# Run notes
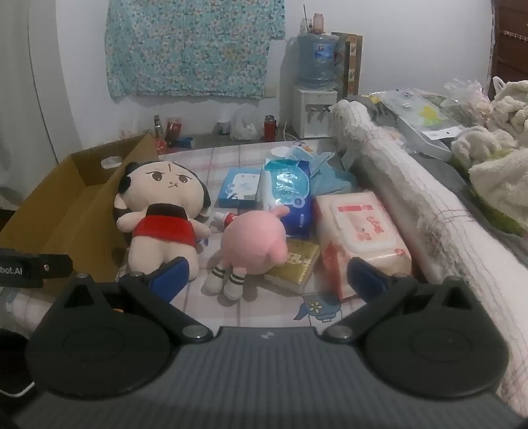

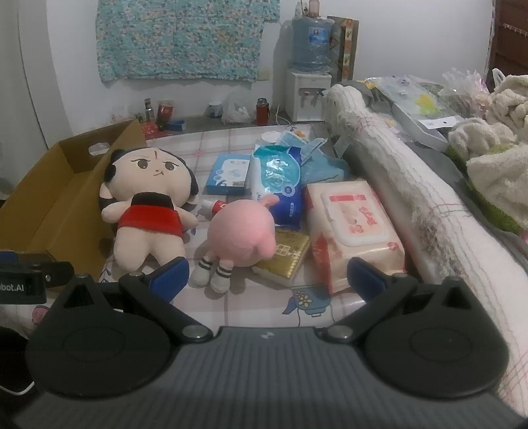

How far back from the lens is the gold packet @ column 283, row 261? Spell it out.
thirty centimetres
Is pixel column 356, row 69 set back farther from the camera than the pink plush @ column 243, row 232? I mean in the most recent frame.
yes
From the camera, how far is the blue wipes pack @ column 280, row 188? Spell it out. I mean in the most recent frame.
thirty-six centimetres
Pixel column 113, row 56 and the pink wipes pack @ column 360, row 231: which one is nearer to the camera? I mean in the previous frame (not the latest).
the pink wipes pack @ column 360, row 231
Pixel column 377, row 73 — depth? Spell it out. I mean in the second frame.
one hundred fifty-seven centimetres
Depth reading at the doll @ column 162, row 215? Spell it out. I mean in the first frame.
thirty-three centimetres
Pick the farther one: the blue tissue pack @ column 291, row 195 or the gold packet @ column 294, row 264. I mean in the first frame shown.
the blue tissue pack
